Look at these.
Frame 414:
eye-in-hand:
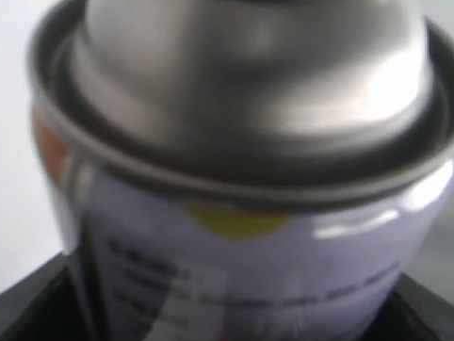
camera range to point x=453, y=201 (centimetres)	89
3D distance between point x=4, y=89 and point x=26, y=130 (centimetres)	2
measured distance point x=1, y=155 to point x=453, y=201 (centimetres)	87
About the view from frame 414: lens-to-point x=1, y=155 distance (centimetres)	18
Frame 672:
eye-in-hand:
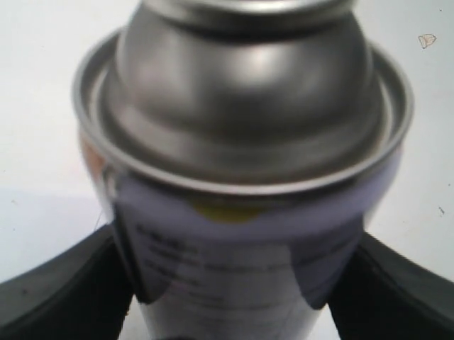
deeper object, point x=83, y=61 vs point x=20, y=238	point x=83, y=61
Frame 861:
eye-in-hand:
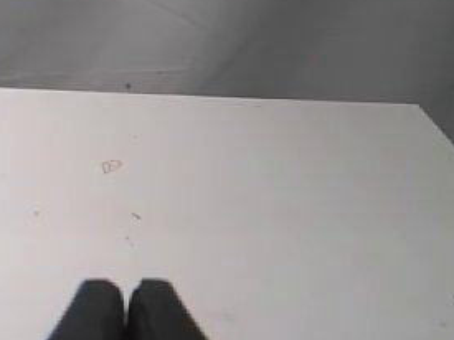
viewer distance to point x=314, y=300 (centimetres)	47
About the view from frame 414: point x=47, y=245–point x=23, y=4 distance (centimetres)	11
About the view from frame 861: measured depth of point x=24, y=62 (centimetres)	95
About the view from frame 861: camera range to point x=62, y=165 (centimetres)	58
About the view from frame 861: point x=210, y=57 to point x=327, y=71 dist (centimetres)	16
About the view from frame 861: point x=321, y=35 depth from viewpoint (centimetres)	103
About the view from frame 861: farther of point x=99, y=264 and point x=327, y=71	point x=327, y=71
